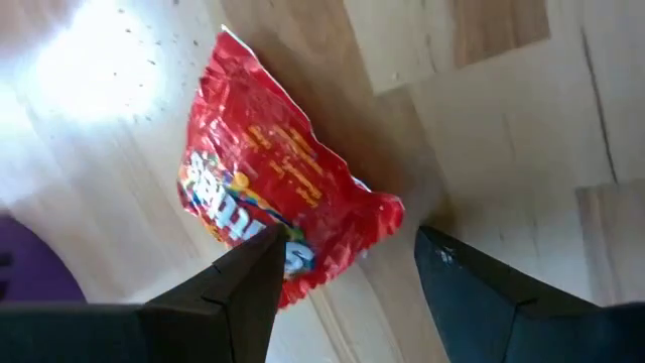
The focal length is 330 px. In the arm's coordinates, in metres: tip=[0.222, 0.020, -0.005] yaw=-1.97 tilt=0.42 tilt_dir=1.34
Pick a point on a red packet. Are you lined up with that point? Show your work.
Red packet: at (276, 213)
Going straight down, the gripper lands at: (354, 241)
Offset right in the picture ≈ -0.022 m
Offset up in the picture ≈ 0.011 m
Picture right, in the arm's axes = (cos(yaw), sin(yaw)) = (cos(-1.97), sin(-1.97)) = (-0.389, -0.921)
Picture up, in the arm's axes = (-sin(yaw), cos(yaw)) = (0.921, -0.389)
Move = offset right × picture right + offset up × picture up = -0.022 × (-0.389, -0.921) + 0.011 × (0.921, -0.389) = (0.019, 0.016) m
New position = tip + move = (0.222, 0.020) + (0.019, 0.016) = (0.241, 0.036) m
Distance to move = √(0.019² + 0.016²) = 0.025 m
Lined up (within 0.02 m)? 0.025 ≥ 0.02, so no
